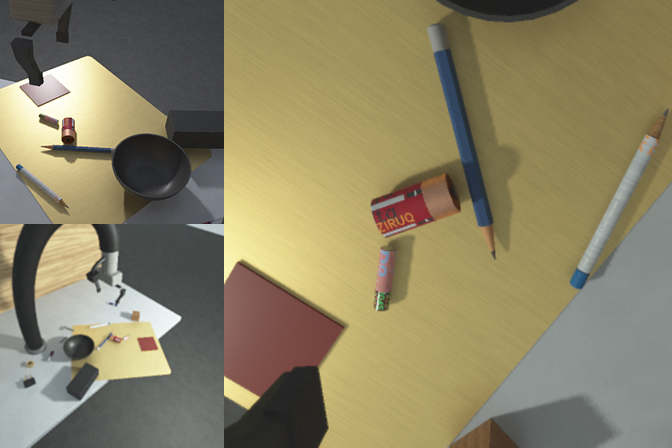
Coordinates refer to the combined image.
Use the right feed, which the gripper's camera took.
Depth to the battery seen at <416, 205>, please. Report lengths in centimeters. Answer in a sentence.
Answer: In this image, the depth of the battery seen at <416, 205> is roughly 31.4 centimetres.
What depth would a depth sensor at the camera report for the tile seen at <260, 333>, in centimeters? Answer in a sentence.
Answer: The picture puts the tile seen at <260, 333> at a depth of 37.8 centimetres.
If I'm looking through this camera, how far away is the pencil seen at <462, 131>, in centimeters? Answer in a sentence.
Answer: The distance from the camera to the pencil seen at <462, 131> is 31.4 centimetres.
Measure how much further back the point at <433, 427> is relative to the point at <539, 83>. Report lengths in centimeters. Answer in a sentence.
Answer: The depth of the point at <433, 427> exceeds that of the point at <539, 83> by 7.7 centimetres.
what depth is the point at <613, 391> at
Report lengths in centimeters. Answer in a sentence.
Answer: Along the camera's viewing axis, the point at <613, 391> is 36.2 centimetres out.
